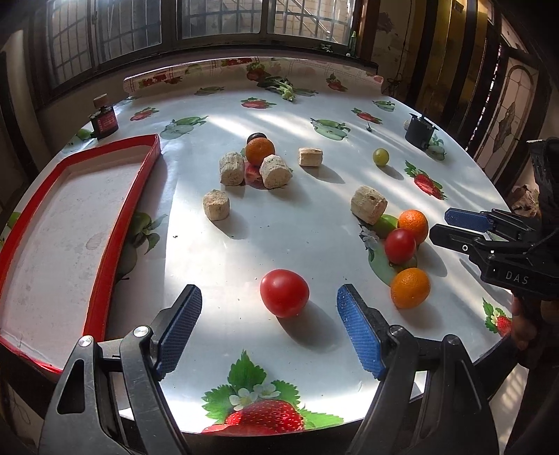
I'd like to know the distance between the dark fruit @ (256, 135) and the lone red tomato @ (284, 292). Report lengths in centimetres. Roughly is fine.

21cm

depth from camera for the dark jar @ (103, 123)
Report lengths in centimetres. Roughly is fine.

31cm

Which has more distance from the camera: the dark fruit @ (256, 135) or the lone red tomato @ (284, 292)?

the dark fruit

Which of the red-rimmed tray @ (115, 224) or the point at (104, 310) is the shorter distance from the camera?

the point at (104, 310)

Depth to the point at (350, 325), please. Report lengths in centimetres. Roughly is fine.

9cm

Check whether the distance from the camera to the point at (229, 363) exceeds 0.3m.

no

